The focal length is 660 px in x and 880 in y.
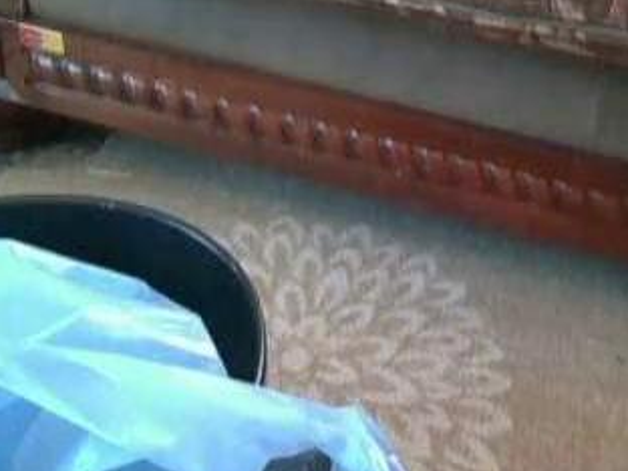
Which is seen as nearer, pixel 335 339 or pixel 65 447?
pixel 65 447

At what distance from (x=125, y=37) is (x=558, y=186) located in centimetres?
51.6

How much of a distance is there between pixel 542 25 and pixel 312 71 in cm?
28.3

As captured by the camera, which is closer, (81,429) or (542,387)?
(81,429)

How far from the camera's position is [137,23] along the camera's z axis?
32.04 inches

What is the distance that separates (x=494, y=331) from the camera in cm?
72.6

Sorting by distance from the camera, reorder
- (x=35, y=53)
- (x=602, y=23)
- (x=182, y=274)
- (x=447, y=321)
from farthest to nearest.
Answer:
(x=35, y=53) > (x=447, y=321) > (x=602, y=23) > (x=182, y=274)

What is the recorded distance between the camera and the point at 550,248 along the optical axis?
2.757 feet

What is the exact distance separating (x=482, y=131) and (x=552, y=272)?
0.640 feet

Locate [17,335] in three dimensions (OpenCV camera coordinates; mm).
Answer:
(-87, 23, 218)

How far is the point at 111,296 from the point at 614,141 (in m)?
0.577

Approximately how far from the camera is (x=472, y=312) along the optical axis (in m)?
0.746

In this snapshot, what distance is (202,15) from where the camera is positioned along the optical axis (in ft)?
2.557

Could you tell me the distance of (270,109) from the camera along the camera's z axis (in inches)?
30.65

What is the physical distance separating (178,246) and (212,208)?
0.539 metres

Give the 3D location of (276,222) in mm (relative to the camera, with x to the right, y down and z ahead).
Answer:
(-44, -12, 878)

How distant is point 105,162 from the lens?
3.231 ft

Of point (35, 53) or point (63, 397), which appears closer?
point (63, 397)

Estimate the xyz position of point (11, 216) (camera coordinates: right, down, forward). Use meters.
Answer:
(-0.152, -0.007, 0.376)

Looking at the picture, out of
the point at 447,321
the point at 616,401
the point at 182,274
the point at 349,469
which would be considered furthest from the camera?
the point at 447,321

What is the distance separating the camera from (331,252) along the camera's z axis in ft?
2.737

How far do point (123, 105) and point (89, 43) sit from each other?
63mm

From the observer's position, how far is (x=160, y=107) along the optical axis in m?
0.829
